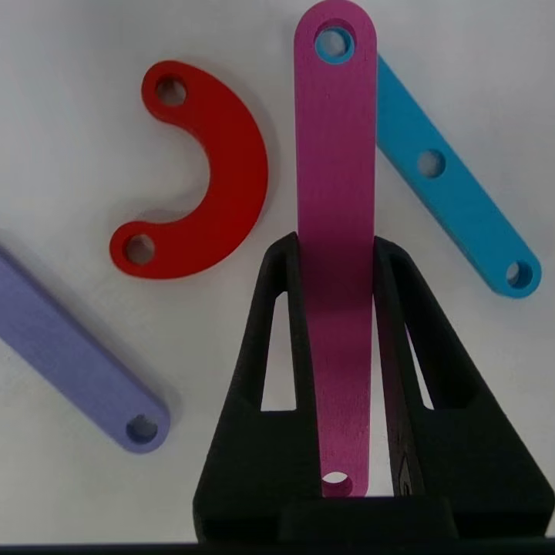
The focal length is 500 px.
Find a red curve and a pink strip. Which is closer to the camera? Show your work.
Red curve: pixel (237, 175), depth ≈ 15.9 cm
Pink strip: pixel (334, 192), depth ≈ 11.9 cm
Depths: 11.9 < 15.9
Closer to the camera: pink strip
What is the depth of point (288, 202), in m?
0.169
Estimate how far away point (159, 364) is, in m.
0.166
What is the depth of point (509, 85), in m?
0.177
